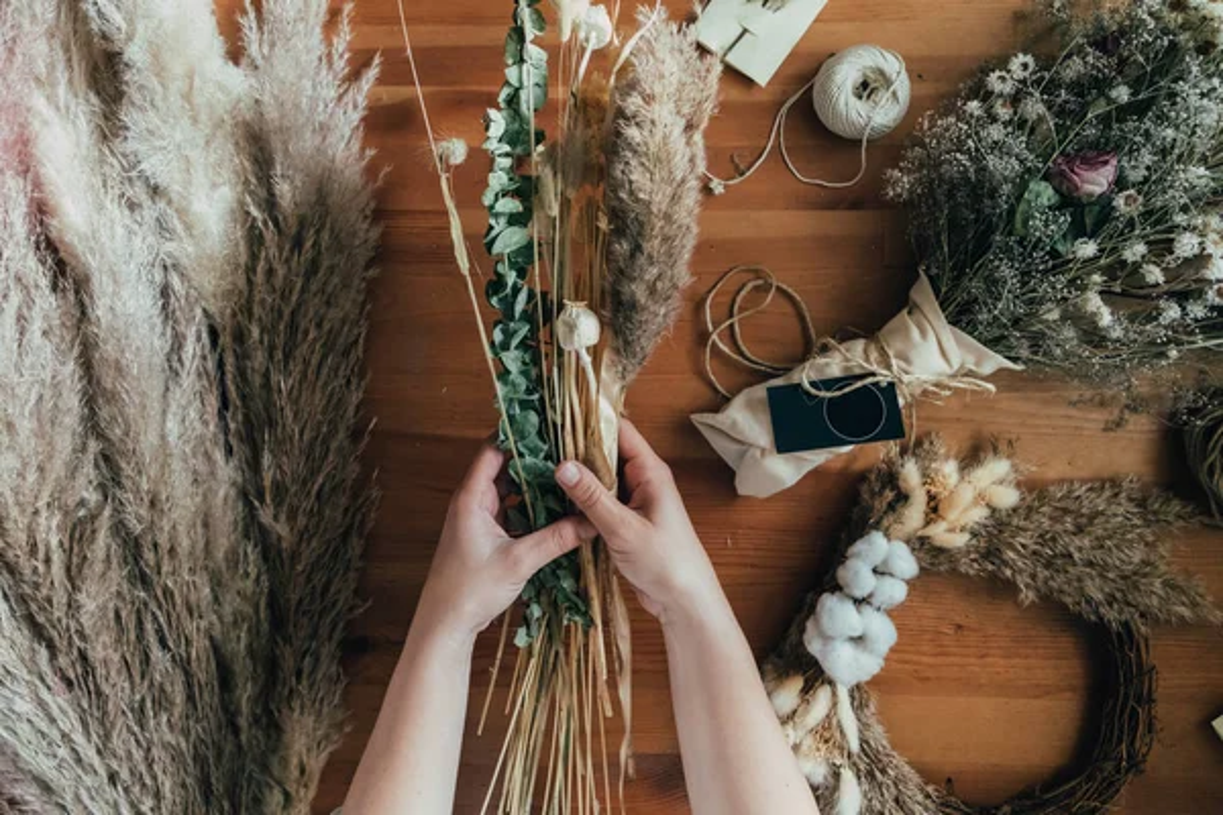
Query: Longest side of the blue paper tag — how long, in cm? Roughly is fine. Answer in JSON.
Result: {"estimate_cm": 8}
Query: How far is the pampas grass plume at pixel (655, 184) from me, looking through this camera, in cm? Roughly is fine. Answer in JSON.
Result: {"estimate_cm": 61}
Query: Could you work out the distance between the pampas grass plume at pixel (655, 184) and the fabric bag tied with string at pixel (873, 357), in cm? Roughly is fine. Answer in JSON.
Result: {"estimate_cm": 22}
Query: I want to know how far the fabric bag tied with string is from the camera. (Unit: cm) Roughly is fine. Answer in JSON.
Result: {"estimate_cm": 74}
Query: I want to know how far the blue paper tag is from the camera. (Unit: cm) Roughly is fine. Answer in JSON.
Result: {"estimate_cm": 75}
